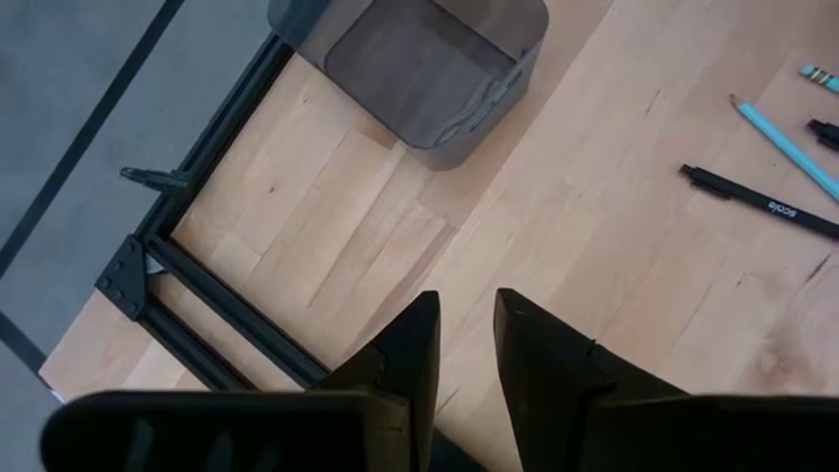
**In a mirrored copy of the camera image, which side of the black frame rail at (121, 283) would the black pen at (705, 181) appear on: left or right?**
left

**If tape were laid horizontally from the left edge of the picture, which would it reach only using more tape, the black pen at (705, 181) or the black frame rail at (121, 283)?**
the black pen

